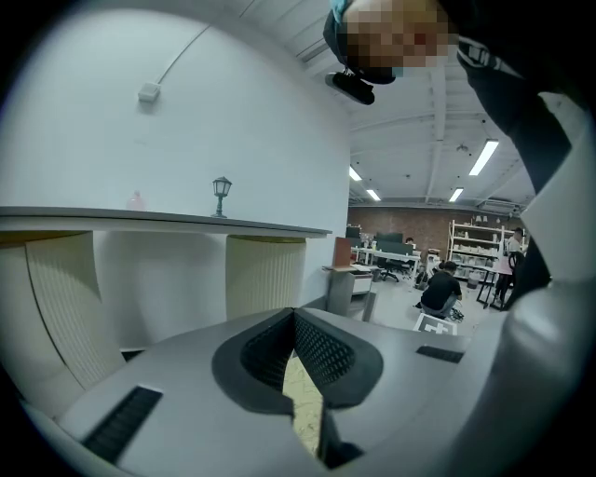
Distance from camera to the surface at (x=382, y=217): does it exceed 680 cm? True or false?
False
